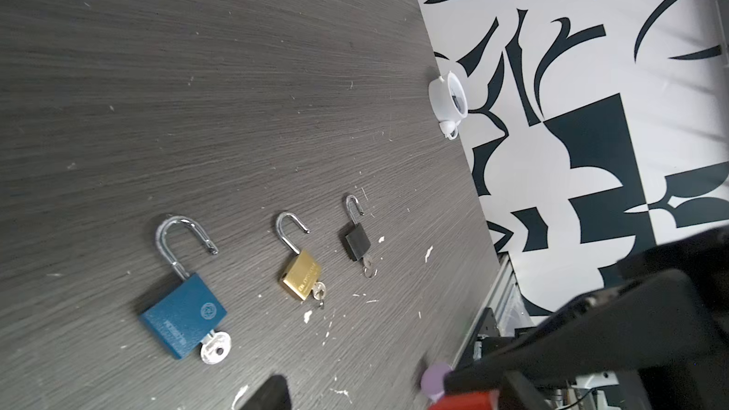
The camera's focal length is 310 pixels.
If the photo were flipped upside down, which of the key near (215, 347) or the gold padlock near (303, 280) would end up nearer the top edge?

The key

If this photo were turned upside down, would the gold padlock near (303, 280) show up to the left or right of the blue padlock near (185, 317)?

Left

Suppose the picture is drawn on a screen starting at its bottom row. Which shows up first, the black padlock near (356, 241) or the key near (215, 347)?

The key

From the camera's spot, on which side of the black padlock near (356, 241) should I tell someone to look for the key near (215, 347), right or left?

Left

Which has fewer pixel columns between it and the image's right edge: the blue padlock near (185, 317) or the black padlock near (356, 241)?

The black padlock

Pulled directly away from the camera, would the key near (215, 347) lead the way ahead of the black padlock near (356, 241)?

No

